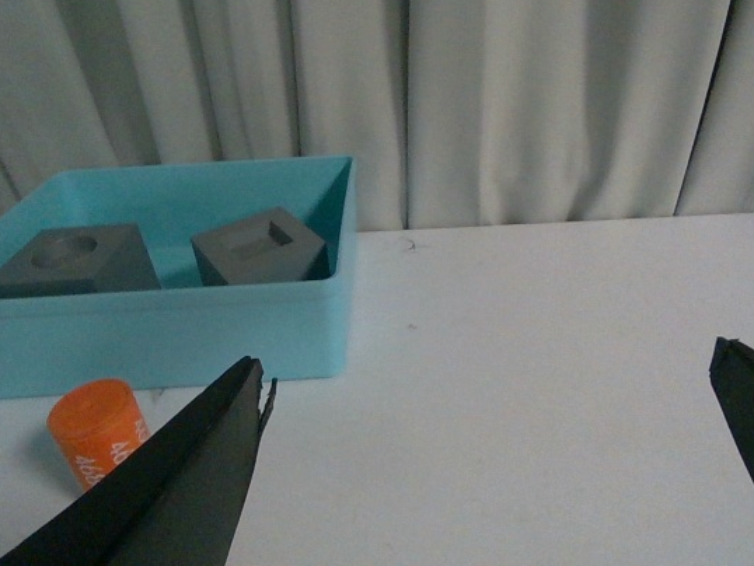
Q: right shift needed to reach the orange cylinder? Write 1 for yes and 0 for no.
A: 0
Q: How much farther forward along the tool axis is the orange cylinder than the fingertips in metres? Roughly is fine. Just the number.
A: 0.15
